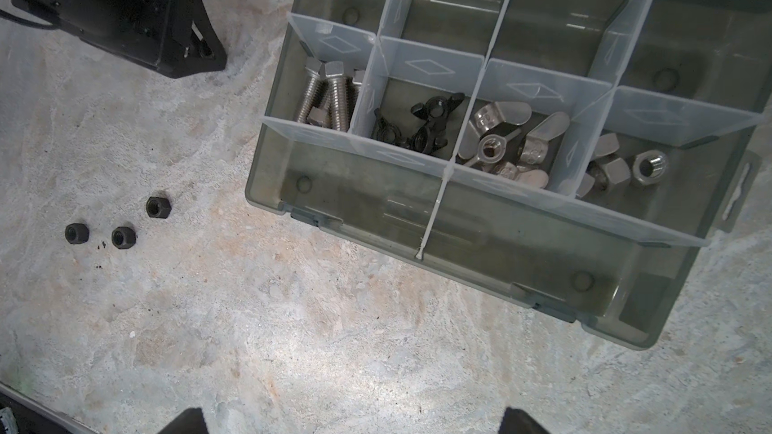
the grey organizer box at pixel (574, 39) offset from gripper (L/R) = Right by 16.7cm.
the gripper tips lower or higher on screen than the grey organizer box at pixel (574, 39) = Lower.
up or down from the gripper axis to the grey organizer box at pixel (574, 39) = Up.
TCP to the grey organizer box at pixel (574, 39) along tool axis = 20.2cm.
